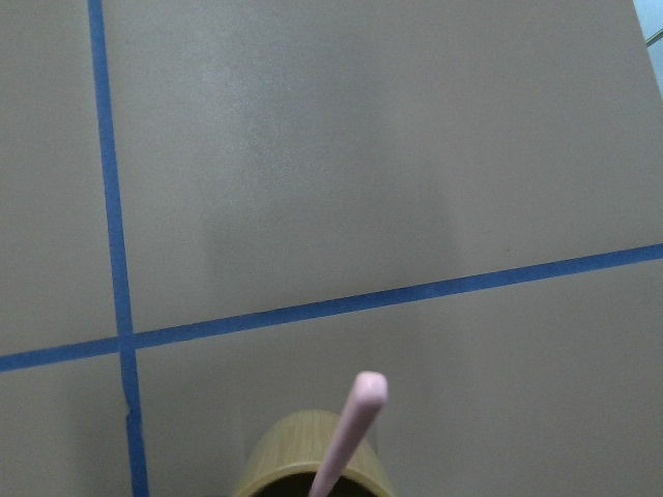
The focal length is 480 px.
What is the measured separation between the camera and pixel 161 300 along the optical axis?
1.032 feet

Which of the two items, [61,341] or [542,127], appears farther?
[542,127]

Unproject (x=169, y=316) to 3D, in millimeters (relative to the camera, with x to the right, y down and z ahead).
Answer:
(-107, 45, 313)

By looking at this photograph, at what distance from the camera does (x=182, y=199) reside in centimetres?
32.5

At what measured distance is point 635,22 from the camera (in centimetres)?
35.9

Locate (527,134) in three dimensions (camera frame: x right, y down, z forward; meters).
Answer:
(0.139, -0.081, 0.342)

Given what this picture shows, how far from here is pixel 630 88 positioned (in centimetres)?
35.0

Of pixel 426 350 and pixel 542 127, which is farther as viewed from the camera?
pixel 542 127

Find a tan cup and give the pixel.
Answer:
(300,466)

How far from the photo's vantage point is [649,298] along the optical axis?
0.328 metres

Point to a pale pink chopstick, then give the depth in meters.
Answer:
[353, 424], 0.120 meters

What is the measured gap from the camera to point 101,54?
33.8cm

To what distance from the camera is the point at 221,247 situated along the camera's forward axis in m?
0.321

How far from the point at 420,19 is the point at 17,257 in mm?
325

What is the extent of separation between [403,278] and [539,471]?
151 mm

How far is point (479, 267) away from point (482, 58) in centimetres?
15.4

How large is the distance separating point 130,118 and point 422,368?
0.262 metres

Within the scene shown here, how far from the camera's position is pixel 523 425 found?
31.2 cm

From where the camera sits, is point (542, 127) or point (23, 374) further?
point (542, 127)
